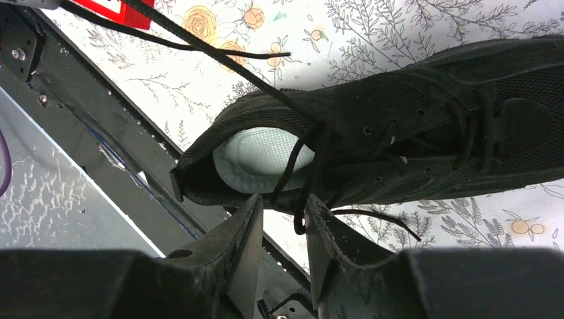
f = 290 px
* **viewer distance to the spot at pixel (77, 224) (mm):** 412
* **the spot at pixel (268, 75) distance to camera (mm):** 257
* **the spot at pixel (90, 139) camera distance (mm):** 353
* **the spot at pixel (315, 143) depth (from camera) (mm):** 155
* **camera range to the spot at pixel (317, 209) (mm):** 115
